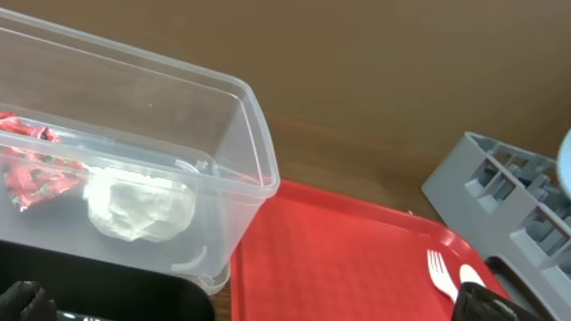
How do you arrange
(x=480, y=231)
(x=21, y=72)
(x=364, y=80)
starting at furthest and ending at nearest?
(x=364, y=80) > (x=480, y=231) > (x=21, y=72)

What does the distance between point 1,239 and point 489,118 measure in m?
0.728

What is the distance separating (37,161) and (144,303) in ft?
0.357

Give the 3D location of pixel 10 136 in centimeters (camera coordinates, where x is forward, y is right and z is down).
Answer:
(20.9, -14.5, -1.3)

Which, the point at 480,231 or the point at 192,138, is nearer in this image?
the point at 192,138

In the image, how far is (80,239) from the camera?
0.256 meters

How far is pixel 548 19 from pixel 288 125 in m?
0.425

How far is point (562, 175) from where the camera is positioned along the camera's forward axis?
56.1 cm

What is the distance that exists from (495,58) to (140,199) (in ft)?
2.038

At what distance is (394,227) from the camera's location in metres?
0.498

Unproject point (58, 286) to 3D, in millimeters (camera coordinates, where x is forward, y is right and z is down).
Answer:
(243, -138, 77)

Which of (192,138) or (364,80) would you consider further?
(364,80)

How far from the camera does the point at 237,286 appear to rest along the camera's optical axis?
0.311 meters

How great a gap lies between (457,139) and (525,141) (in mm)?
136

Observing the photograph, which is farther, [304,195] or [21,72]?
[304,195]

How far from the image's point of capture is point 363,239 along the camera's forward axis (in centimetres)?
45.1

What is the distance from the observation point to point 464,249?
499 mm

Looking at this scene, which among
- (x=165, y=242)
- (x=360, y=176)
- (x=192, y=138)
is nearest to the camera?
(x=165, y=242)

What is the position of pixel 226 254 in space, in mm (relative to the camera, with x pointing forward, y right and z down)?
(302, -43, 69)

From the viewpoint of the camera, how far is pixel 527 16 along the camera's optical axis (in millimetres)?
645

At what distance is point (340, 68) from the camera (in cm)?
63.0

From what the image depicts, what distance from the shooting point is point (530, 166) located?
0.630 m

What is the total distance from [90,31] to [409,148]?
533 millimetres
